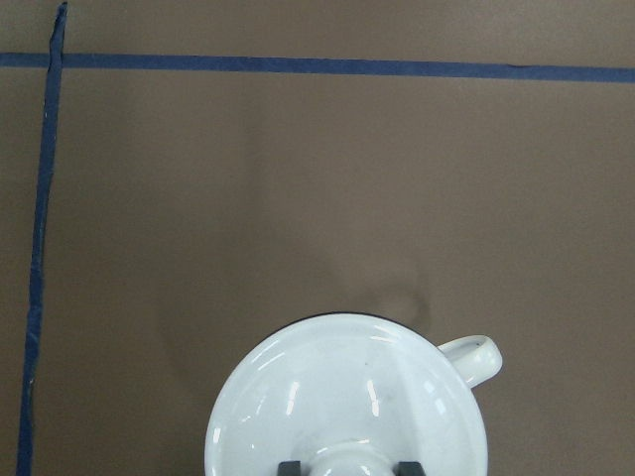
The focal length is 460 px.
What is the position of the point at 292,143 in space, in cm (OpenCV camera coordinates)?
(-1.6, -6.2, 29.5)

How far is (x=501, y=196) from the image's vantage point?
0.29 m

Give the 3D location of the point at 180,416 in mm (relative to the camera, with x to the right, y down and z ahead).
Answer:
(-85, 109, 285)

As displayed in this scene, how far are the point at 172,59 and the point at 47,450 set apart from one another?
260 millimetres

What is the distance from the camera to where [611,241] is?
28.7cm

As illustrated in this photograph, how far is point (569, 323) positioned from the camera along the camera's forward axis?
28.5cm

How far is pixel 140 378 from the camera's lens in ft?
0.94

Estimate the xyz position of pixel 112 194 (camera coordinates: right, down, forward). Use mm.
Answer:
(-131, -29, 295)

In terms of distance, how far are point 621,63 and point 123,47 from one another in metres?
0.32

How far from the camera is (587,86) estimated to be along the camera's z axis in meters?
0.29

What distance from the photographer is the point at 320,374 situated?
18.4 centimetres

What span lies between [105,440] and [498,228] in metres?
0.28

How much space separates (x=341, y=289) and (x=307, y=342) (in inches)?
4.20

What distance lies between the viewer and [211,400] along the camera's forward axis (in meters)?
0.29

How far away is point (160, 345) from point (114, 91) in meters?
0.17

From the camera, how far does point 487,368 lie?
21.9 cm

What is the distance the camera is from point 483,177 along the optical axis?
291 millimetres

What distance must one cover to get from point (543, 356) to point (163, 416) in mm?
237
